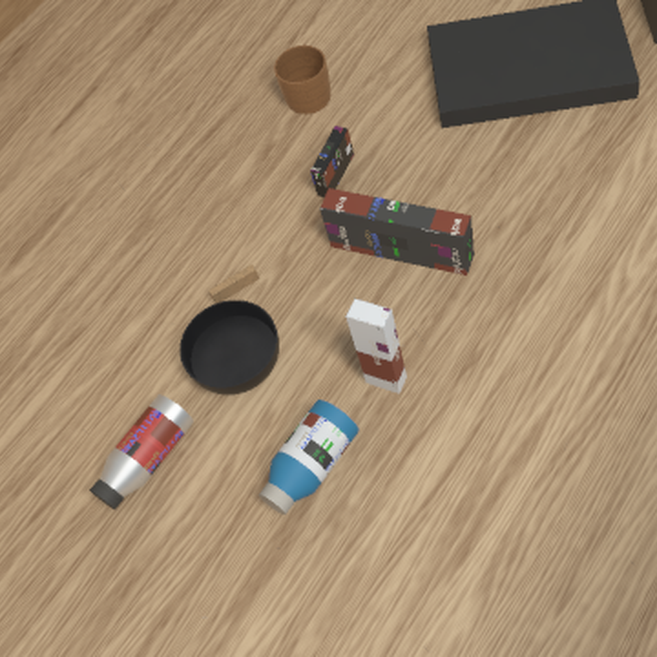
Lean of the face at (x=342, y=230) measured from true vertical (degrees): 0
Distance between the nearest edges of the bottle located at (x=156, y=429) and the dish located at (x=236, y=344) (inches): 1.2
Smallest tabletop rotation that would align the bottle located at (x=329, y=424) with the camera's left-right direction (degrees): 54
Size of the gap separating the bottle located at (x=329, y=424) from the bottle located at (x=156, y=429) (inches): 3.7
